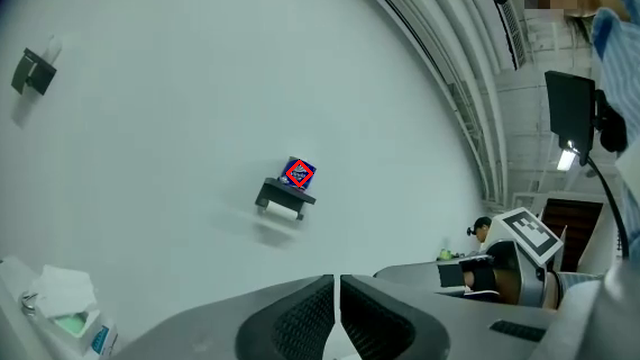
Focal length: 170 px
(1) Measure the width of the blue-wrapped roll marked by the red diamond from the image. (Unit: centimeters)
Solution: about 9.6 cm
